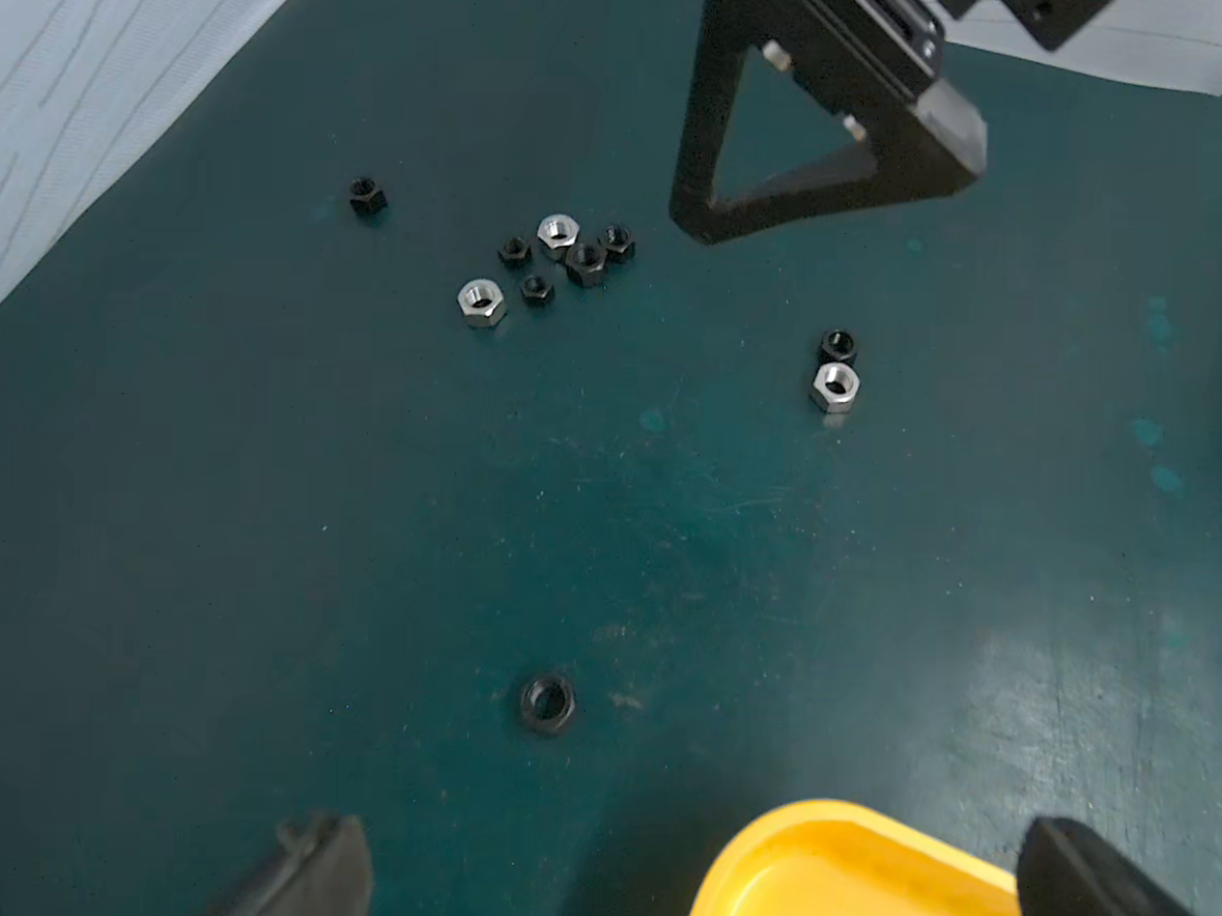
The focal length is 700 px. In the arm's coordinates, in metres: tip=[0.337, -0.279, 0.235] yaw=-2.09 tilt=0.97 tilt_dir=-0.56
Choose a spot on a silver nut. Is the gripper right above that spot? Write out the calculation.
Silver nut: pixel (555, 230)
Going straight down, the gripper lands at: (668, 867)
Offset right in the picture ≈ -0.073 m
Offset up in the picture ≈ 0.320 m
Picture right, in the arm's axes = (cos(yaw), sin(yaw)) = (cos(-2.09), sin(-2.09)) = (-0.496, -0.868)
Picture up, in the arm's axes = (-sin(yaw), cos(yaw)) = (0.868, -0.496)
Move = offset right × picture right + offset up × picture up = -0.073 × (-0.496, -0.868) + 0.320 × (0.868, -0.496) = (0.314, -0.095) m
New position = tip + move = (0.337, -0.279) + (0.314, -0.095) = (0.651, -0.374) m
Distance to move = √(0.314² + (-0.095)²) = 0.328 m
Lined up (within 0.02 m)? 0.328 ≥ 0.02, so no
